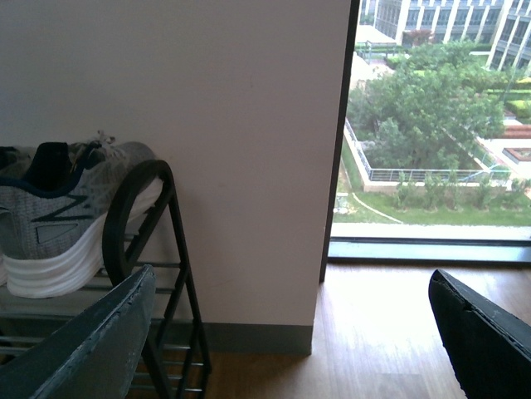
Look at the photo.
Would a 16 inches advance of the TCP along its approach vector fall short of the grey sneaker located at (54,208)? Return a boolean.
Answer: false
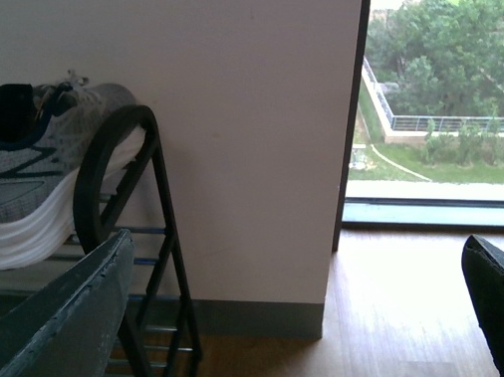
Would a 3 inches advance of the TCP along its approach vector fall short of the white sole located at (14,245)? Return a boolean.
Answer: true
